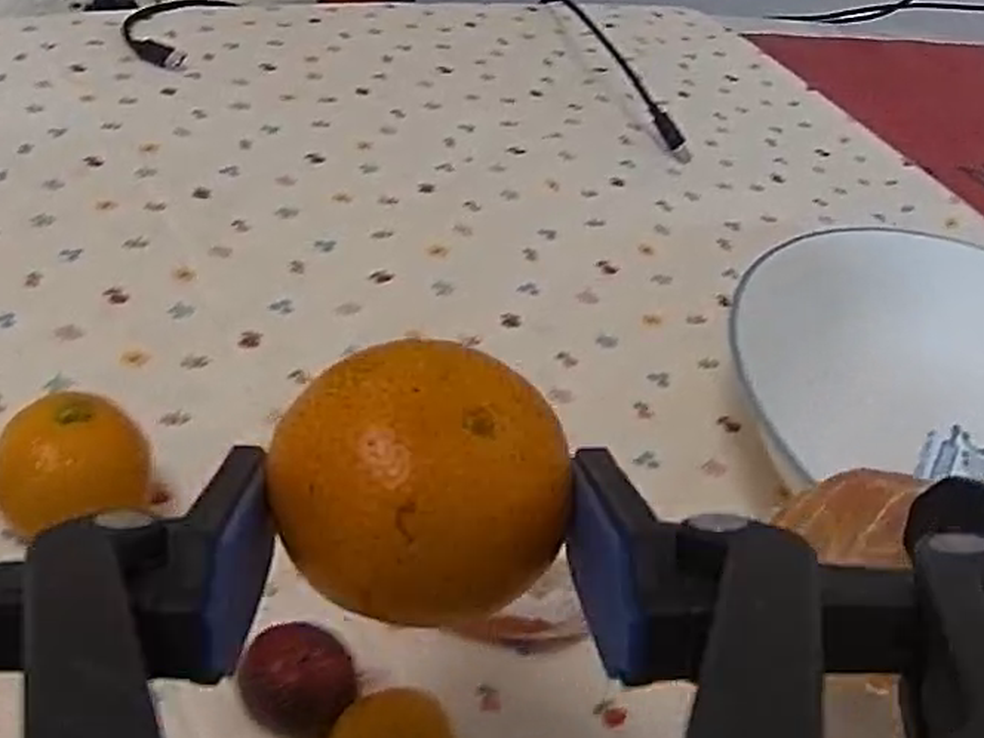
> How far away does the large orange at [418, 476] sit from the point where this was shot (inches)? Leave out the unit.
5.1
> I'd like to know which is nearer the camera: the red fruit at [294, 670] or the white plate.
red fruit
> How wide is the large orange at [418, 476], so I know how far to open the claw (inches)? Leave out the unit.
1.5
